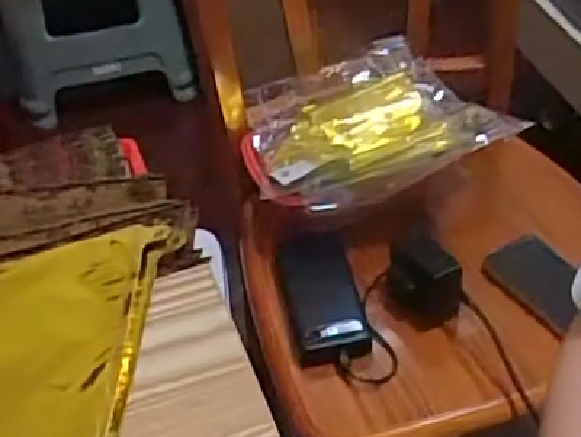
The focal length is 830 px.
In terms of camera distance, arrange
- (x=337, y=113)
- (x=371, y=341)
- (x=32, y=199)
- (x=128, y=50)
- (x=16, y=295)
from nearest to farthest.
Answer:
(x=16, y=295)
(x=32, y=199)
(x=371, y=341)
(x=337, y=113)
(x=128, y=50)

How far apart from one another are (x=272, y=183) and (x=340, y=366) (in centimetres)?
20.4

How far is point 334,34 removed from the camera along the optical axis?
4.299ft

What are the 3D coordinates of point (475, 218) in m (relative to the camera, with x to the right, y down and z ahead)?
(0.214, 0.000, 0.947)

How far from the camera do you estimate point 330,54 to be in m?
1.335

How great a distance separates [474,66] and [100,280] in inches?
30.19

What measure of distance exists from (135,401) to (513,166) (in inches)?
25.87

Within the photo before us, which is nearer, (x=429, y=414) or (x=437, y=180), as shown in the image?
(x=429, y=414)

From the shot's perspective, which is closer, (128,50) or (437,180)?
(437,180)

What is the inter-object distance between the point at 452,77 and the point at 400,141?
0.200 meters

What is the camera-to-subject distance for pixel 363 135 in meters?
0.948

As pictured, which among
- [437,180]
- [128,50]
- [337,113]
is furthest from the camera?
[128,50]

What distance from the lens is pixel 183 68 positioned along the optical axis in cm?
205.6

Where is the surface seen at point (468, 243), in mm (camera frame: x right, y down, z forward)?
(206, 28, 948)

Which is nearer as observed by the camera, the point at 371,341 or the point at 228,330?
the point at 228,330

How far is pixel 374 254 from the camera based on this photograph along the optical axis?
2.951ft

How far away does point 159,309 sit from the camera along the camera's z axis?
0.439 metres

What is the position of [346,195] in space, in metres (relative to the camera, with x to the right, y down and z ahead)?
(0.060, -0.025, 0.884)

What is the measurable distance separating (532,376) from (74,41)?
142.8cm

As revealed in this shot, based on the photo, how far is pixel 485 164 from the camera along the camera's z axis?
3.053 ft

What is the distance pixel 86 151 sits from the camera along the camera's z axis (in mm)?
923

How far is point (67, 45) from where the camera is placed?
6.254ft

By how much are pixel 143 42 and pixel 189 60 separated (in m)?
0.126
